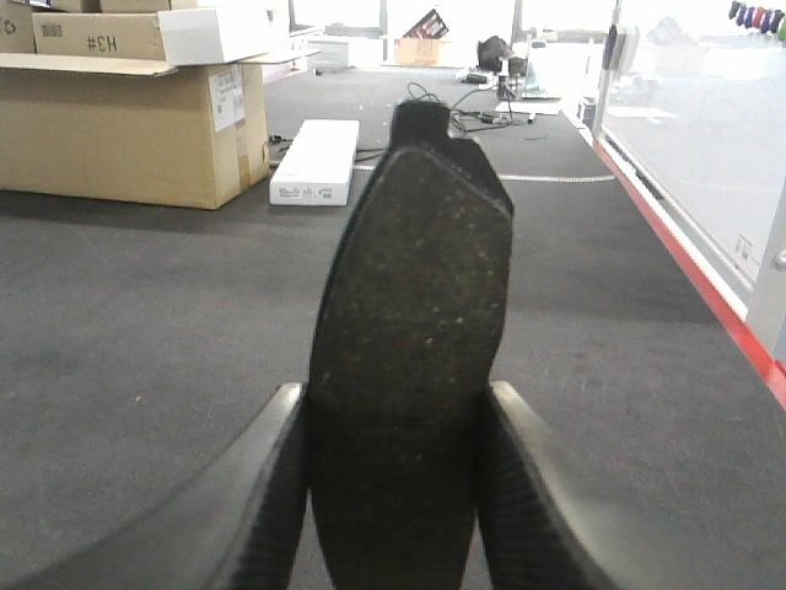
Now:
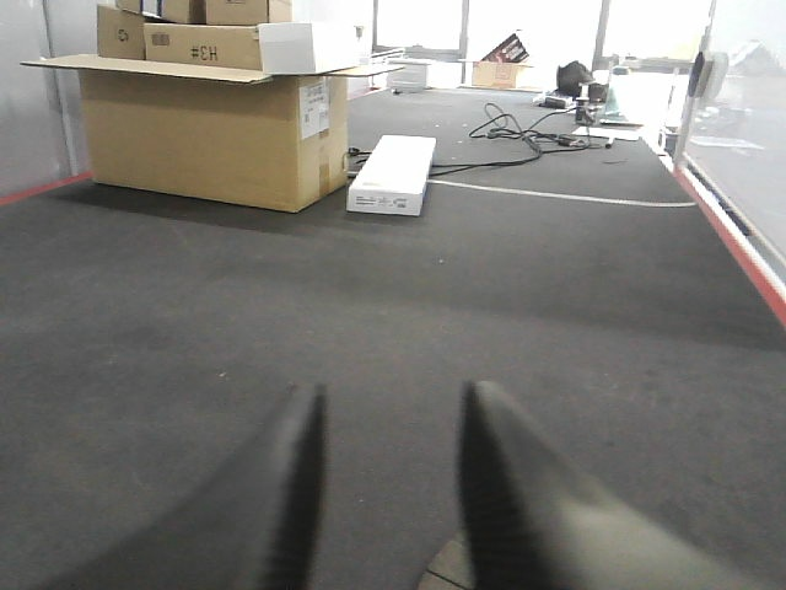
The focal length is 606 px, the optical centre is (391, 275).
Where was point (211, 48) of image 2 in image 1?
[109, 38]
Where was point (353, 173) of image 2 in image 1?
[275, 163]
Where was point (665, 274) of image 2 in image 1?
[589, 251]
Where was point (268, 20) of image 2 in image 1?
[170, 6]
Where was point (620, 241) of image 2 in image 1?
[546, 220]
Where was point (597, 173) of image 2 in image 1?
[521, 150]
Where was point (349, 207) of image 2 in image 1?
[272, 200]
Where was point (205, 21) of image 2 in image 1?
[100, 9]
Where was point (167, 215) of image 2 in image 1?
[73, 221]
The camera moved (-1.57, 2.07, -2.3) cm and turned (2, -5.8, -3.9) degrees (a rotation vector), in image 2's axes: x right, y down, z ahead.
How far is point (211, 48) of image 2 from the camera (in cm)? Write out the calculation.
Match in image 1: (109, 38)
Lens distortion: small
Corrected for the turn = (109, 38) rotated by (-2, 5.8, 3.9) degrees = (198, 55)
Disparity in x = 198 - 211 = -13 px
Pixels from centre = 198 - 391 = -193 px
Depth = (focal length · move right - pixels from centre · move ahead) / disparity = (606 · (-1.57) - (-193) · (-2.3)) / (-13) = (-951.42 - 443.9) / (-13) = -1395.32 / (-13) = 107.3 cm
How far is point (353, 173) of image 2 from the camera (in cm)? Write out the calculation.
Match in image 1: (275, 163)
Lens distortion: small
Corrected for the turn = (275, 163) rotated by (-2, 5.8, 3.9) degrees = (345, 181)
Disparity in x = 345 - 353 = -8 px, too small to triangulate
Depth by eye ≈ 140.1 cm
